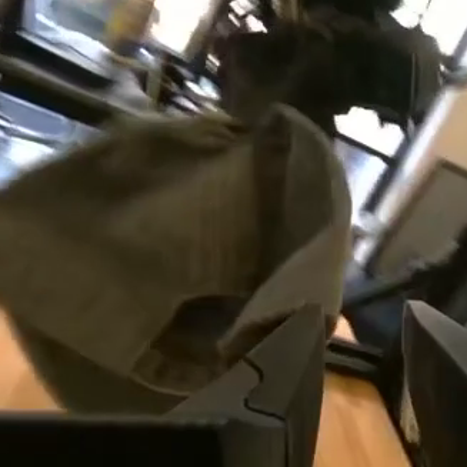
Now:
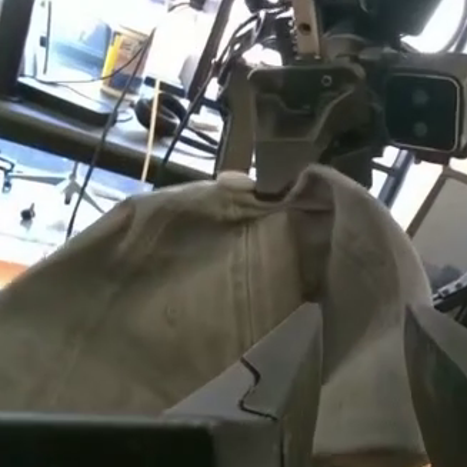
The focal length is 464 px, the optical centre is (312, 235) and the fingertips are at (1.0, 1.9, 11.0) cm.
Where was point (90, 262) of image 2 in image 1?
[80, 172]
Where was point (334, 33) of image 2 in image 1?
[311, 2]
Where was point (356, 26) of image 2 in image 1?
out of view
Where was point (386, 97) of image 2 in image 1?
[354, 63]
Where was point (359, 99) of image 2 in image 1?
[328, 61]
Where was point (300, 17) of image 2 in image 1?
out of view
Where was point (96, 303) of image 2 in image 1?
[84, 208]
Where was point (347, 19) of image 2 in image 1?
out of view
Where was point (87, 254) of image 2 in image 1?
[78, 166]
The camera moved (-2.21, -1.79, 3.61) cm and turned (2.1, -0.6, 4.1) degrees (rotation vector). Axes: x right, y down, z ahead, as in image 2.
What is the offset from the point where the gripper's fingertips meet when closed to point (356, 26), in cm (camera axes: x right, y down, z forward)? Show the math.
Match in image 1: out of view, so can't triangulate
Depth by eye ≈ 23.9 cm
Right of the camera = (x - centre x) * depth / focal length = (356 - 312) * 23.9 / 464 = 2.3 cm
Down from the camera = (y - centre y) * depth / focal length = (26 - 235) * 23.9 / 464 = -10.8 cm
From the fingertips = (right, down, depth) - fingertips = (2.3, -10.8, 23.9) - (1.0, 1.9, 11.0) = (1.3, -12.7, 12.9) cm
Is that point where the fingertips would close? no
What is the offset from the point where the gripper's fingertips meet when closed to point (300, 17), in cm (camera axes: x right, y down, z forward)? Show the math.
Match in image 1: out of view, so can't triangulate
Depth by eye ≈ 22.6 cm
Right of the camera = (x - centre x) * depth / focal length = (300 - 312) * 22.6 / 464 = -0.6 cm
Down from the camera = (y - centre y) * depth / focal length = (17 - 235) * 22.6 / 464 = -10.6 cm
From the fingertips = (right, down, depth) - fingertips = (-0.6, -10.6, 22.6) - (1.0, 1.9, 11.0) = (-1.6, -12.5, 11.6) cm
Is that point where the fingertips would close? no
